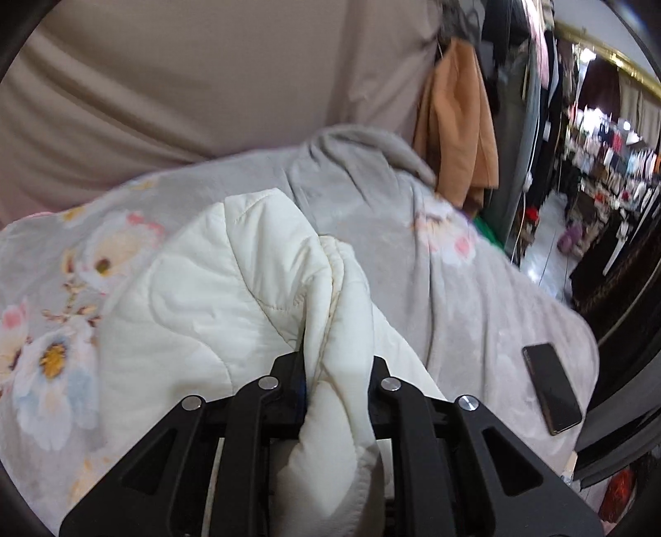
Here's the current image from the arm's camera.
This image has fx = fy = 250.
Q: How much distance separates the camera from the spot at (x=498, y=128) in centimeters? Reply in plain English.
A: The spot at (x=498, y=128) sits about 61.1 centimetres away.
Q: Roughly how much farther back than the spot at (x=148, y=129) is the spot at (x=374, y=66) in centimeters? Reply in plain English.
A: 12.4 centimetres farther.
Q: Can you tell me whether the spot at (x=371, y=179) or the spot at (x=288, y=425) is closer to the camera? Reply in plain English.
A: The closer one is the spot at (x=288, y=425).
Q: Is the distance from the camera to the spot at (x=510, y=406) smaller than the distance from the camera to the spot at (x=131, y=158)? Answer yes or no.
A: Yes
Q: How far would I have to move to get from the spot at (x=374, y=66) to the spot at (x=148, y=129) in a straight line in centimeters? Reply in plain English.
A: Just about 55.5 centimetres.
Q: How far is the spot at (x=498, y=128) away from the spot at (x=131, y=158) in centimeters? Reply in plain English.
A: It's about 103.8 centimetres.
